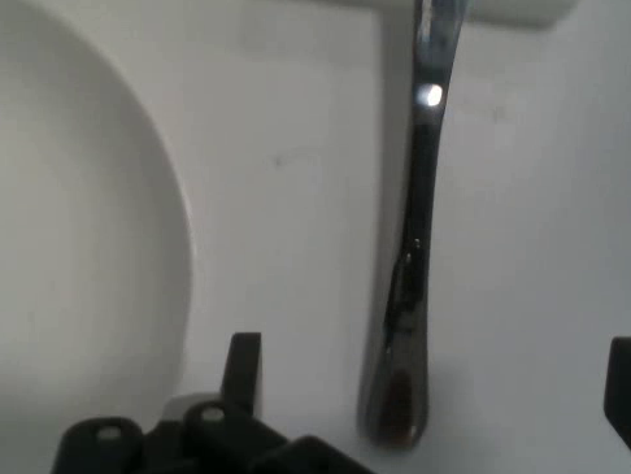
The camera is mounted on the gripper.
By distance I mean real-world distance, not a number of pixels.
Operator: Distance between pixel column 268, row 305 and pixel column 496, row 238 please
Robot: 8.1 centimetres
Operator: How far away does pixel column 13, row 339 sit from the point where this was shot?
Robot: 25.0 centimetres
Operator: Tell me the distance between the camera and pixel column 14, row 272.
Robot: 24.9 centimetres
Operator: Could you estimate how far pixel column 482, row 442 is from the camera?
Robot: 27.0 centimetres
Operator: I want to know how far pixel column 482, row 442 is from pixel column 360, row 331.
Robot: 5.6 centimetres
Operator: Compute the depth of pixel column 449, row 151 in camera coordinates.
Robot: 27.0 centimetres
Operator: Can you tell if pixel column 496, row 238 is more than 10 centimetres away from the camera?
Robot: yes
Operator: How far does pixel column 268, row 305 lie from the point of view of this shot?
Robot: 26.2 centimetres
